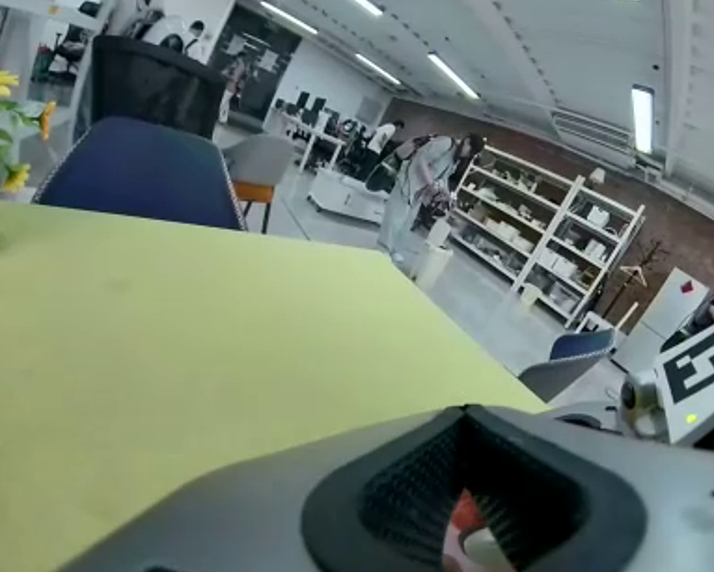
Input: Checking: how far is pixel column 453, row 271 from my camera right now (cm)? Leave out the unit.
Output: 339.3
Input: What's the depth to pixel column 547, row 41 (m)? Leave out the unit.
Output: 1.911
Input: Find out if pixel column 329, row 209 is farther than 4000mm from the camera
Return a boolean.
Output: false
